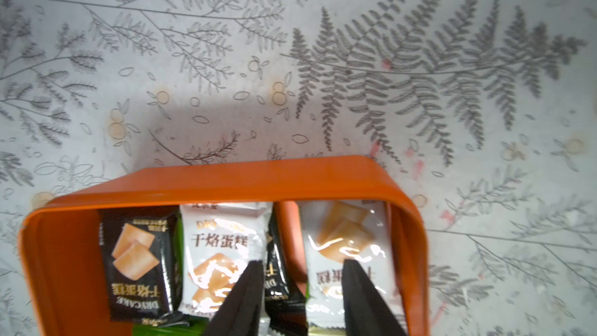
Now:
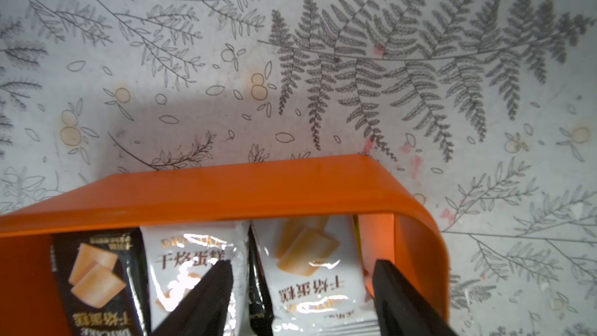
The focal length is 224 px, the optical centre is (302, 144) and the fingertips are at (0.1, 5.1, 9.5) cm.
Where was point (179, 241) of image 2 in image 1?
[211, 224]
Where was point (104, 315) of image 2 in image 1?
[138, 287]
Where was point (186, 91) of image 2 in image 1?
[216, 95]
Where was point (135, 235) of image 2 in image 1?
[171, 219]
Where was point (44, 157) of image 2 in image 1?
[94, 148]
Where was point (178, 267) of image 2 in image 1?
[208, 247]
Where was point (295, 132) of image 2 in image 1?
[309, 134]
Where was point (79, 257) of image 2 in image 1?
[122, 235]
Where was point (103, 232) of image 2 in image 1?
[146, 213]
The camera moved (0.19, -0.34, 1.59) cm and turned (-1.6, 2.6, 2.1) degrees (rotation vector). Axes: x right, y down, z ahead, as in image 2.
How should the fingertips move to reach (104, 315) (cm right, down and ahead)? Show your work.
In image 1: (138, 287)
Lens distortion: small
Corrected for the turn = (138, 287) rotated by (1.6, -2.6, -2.1) degrees = (130, 289)
Parallax in x = 130 - 104 = 26 px
Pixels from centre = 130 - 302 = -172 px
Depth = (focal length * move right - pixels from centre * move ahead) / parallax = (224 * 0.19 - (-172) * 1.59) / 26 = (42.56 - (-273.48)) / 26 = 316.04 / 26 = 12.2 cm
Right of the camera ~ -10.8 cm
Down from the camera ~ 8.7 cm
From the fingertips = (right, down, depth) - fingertips = (-10.8, 8.7, 12.2) - (0.1, 5.1, 9.5) = (-10.9, 3.6, 2.7) cm
Between the fingers? no
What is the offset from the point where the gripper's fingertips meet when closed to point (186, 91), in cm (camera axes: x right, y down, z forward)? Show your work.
In image 1: (216, 95)
Lens distortion: small
Corrected for the turn = (216, 95) rotated by (1.6, -2.6, -2.1) degrees = (202, 91)
Parallax in x = 202 - 186 = 16 px
Pixels from centre = 202 - 302 = -100 px
Depth = (focal length * move right - pixels from centre * move ahead) / parallax = (224 * 0.19 - (-100) * 1.59) / 16 = (42.56 - (-159)) / 16 = 201.56 / 16 = 12.6 cm
Right of the camera ~ -6.5 cm
Down from the camera ~ -2.8 cm
From the fingertips = (right, down, depth) - fingertips = (-6.5, -2.8, 12.6) - (0.1, 5.1, 9.5) = (-6.6, -7.9, 3.1) cm
Between the fingers? no
